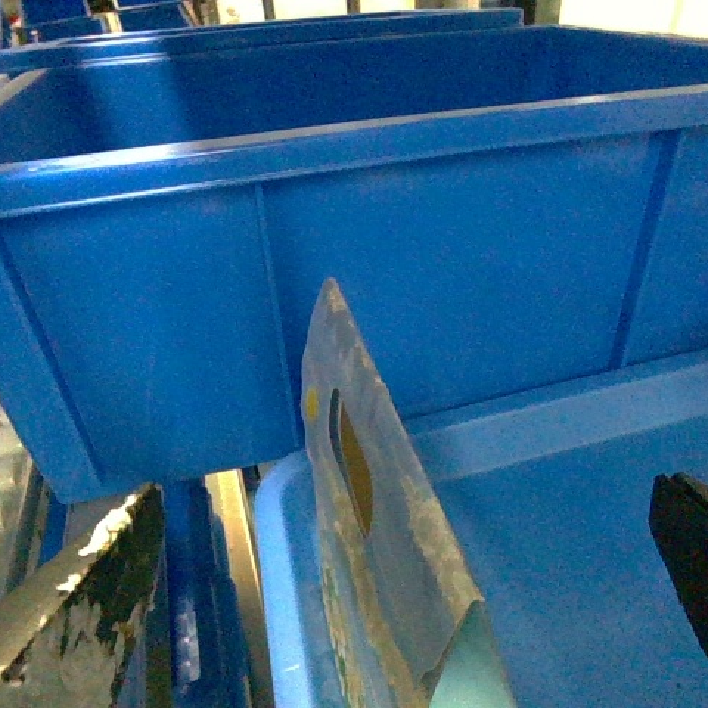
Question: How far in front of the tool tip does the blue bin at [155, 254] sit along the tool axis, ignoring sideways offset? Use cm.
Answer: Roughly 14.6 cm.

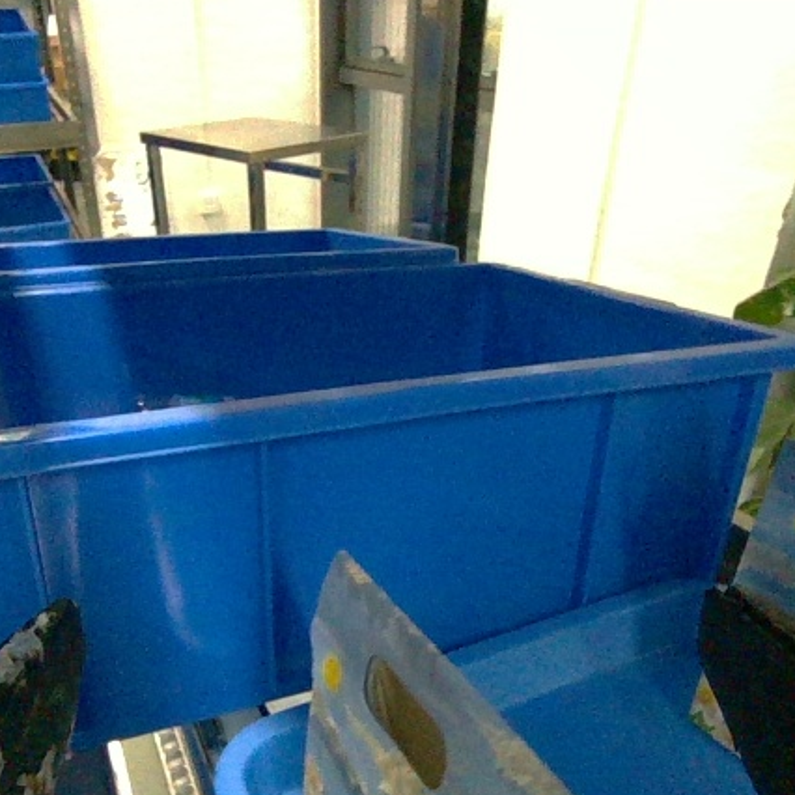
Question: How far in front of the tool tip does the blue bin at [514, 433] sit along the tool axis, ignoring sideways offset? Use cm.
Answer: Roughly 25.2 cm.

